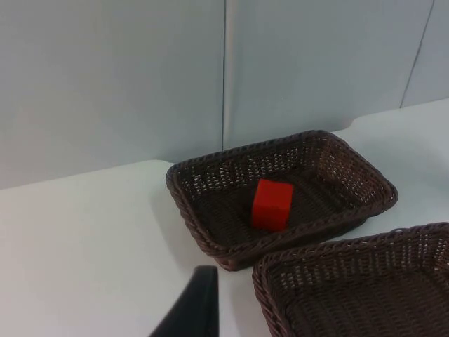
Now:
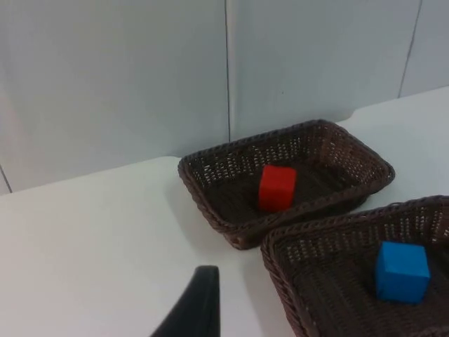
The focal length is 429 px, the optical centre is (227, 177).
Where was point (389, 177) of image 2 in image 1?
[391, 198]
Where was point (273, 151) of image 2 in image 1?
[268, 162]
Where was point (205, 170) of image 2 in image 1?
[195, 180]
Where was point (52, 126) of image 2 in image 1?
[29, 124]
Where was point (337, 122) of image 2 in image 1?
[337, 132]
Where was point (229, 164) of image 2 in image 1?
[221, 174]
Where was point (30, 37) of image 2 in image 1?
[7, 28]
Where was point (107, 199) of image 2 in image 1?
[88, 206]
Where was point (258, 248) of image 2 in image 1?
[249, 271]
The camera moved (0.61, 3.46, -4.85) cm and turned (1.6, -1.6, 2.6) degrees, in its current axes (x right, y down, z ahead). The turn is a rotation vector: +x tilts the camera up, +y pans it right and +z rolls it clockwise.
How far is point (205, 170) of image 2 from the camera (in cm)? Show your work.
Same point in image 1: (195, 180)
Lens distortion: small
With the camera's turn undone = (195, 180) rotated by (-1.6, 1.6, -2.6) degrees = (207, 193)
Disparity in y = 193 - 170 = 23 px
Pixels from centre = 193 - 177 = 16 px
Depth = (focal length * move down - pixels from centre * move ahead) / disparity = (429 * 3.46 - 16 * (-4.85)) / 23 = (1484.34 - (-77.6)) / 23 = 1561.94 / 23 = 67.9 cm
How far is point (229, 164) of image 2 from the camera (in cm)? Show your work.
Same point in image 1: (221, 174)
Lens distortion: small
With the camera's turn undone = (221, 174) rotated by (-1.6, 1.6, -2.6) degrees = (233, 186)
Disparity in y = 186 - 164 = 22 px
Pixels from centre = 186 - 177 = 9 px
Depth = (focal length * move down - pixels from centre * move ahead) / disparity = (429 * 3.46 - 9 * (-4.85)) / 22 = (1484.34 - (-43.65)) / 22 = 1527.99 / 22 = 69.5 cm
